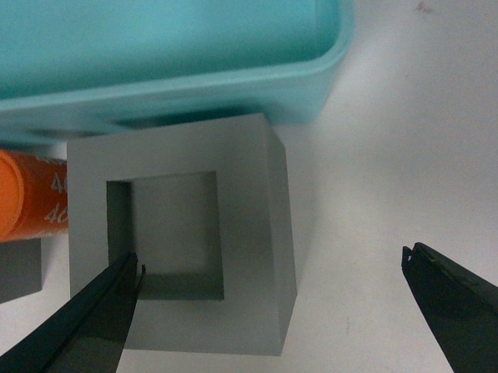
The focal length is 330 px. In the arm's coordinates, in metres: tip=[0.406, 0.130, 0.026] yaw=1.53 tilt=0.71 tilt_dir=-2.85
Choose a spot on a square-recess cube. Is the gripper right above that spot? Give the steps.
Square-recess cube: pixel (191, 196)
Spot straight below the gripper: (271, 248)
Error right in the image ≈ -0.038 m
Error up in the image ≈ 0.022 m
Image right, in the arm's axes = (cos(yaw), sin(yaw)) = (cos(1.53), sin(1.53)) = (0.041, 0.999)
Image up, in the arm's axes = (-sin(yaw), cos(yaw)) = (-0.999, 0.041)
Move = error right × image right + error up × image up = -0.038 × (0.041, 0.999) + 0.022 × (-0.999, 0.041) = (-0.024, -0.037) m
Target = tip + move = (0.406, 0.130) + (-0.024, -0.037) = (0.382, 0.093) m
Distance to move = √((-0.024)² + (-0.037)²) = 0.044 m
Lined up (within 0.02 m)? 0.044 ≥ 0.02, so no
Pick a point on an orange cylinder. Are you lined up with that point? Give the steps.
Orange cylinder: pixel (15, 190)
Spot straight below the gripper: (271, 248)
Error right in the image ≈ -0.123 m
Error up in the image ≈ 0.024 m
Image right, in the arm's axes = (cos(yaw), sin(yaw)) = (cos(1.53), sin(1.53)) = (0.041, 0.999)
Image up, in the arm's axes = (-sin(yaw), cos(yaw)) = (-0.999, 0.041)
Move = error right × image right + error up × image up = -0.123 × (0.041, 0.999) + 0.024 × (-0.999, 0.041) = (-0.029, -0.122) m
Target = tip + move = (0.406, 0.130) + (-0.029, -0.122) = (0.377, 0.008) m
Distance to move = √((-0.029)² + (-0.122)²) = 0.125 m
Lined up (within 0.02 m)? 0.125 ≥ 0.02, so no
